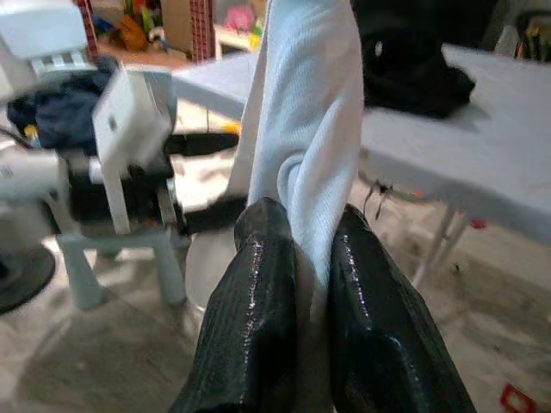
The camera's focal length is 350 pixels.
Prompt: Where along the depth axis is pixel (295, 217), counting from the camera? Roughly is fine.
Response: Maybe 8cm.

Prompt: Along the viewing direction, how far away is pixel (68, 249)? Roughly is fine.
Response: Maybe 92cm.

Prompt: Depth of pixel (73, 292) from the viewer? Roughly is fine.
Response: Depth: 102cm.

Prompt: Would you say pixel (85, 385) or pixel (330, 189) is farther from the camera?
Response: Farther: pixel (85, 385)

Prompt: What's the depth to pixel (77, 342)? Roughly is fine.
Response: Roughly 97cm.

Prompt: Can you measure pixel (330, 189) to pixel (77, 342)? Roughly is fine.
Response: It's about 112cm.

